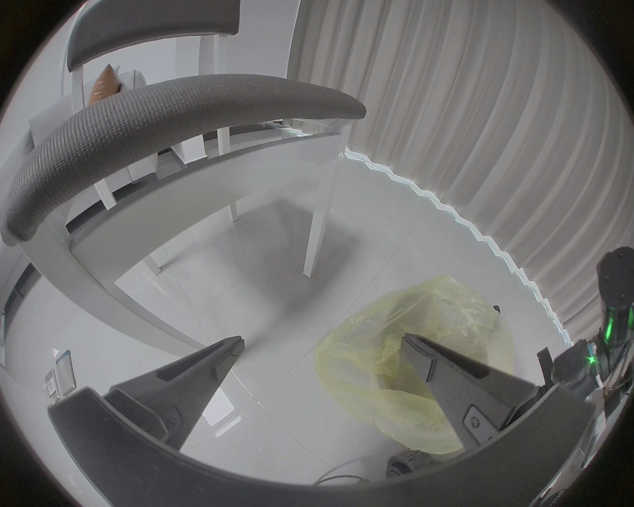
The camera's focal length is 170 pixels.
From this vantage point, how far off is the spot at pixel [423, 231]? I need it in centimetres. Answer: Maybe 79.6 centimetres.
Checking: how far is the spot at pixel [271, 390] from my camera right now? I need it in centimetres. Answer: It's about 30.6 centimetres away.
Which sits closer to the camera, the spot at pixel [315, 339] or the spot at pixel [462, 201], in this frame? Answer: Pretty sure it's the spot at pixel [315, 339].
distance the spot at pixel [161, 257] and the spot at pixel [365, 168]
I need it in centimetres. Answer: Estimated: 137.3 centimetres.
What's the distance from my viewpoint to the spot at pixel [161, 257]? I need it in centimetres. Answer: The camera is 45.7 centimetres from the spot at pixel [161, 257].
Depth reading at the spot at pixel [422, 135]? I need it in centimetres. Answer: Close to 92.5 centimetres.
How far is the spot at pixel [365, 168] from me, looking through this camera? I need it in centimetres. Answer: I'd say 122.8 centimetres.
